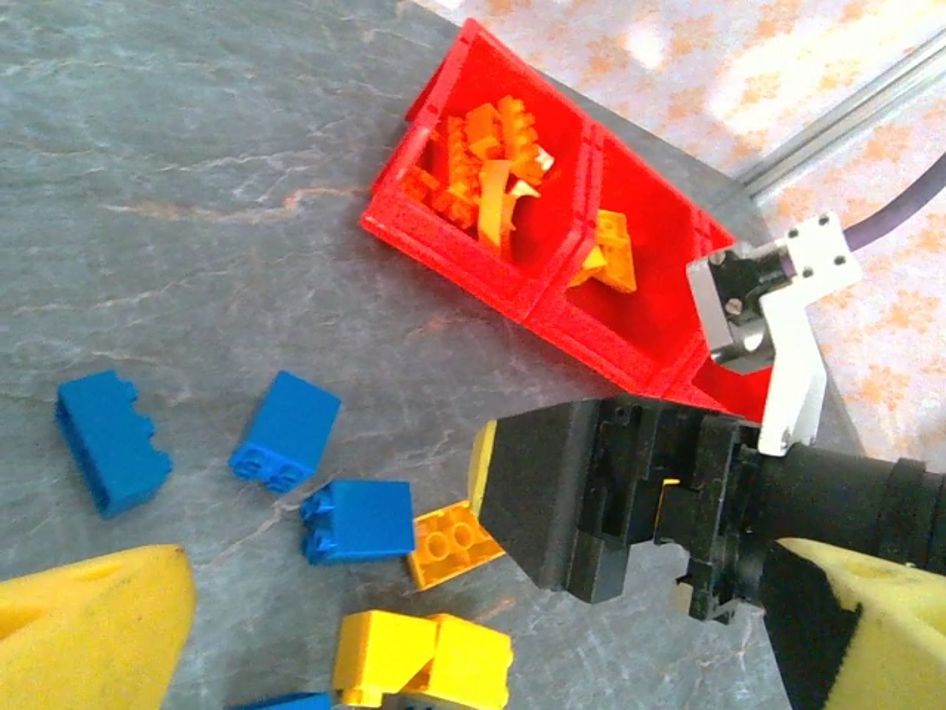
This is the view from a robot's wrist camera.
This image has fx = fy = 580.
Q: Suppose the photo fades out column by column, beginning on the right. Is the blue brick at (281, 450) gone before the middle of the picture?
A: no
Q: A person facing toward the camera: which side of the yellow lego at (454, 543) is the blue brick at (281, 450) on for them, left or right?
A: right
